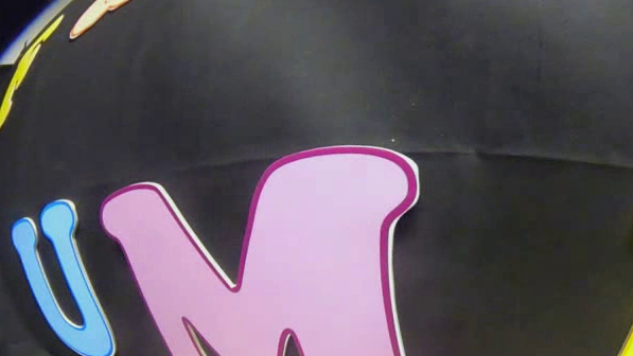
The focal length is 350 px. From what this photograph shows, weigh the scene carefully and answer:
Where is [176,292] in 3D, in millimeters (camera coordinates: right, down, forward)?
(-155, 118, 319)

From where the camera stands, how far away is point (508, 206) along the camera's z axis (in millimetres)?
201

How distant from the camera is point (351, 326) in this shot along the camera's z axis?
25.6 cm

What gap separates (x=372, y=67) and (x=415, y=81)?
32 millimetres

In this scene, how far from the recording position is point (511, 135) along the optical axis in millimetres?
197

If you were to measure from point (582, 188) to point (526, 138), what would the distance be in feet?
0.185

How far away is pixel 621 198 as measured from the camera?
0.548 ft

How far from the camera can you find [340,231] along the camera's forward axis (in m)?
0.244

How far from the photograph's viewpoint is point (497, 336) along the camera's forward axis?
0.214 metres

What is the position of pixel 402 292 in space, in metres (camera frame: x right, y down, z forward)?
(0.063, 0.098, 0.237)

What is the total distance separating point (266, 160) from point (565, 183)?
215 millimetres

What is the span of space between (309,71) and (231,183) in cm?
11.2

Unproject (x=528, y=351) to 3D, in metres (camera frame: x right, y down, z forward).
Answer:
(0.170, 0.160, 0.205)

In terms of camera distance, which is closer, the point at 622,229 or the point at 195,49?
the point at 622,229

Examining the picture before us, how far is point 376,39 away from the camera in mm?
227

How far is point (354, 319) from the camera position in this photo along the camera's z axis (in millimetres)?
254

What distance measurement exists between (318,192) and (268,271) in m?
0.089

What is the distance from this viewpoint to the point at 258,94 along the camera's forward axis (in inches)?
10.21

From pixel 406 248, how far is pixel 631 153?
0.186 metres

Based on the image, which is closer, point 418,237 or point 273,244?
point 418,237

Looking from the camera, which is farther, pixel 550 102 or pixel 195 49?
pixel 195 49
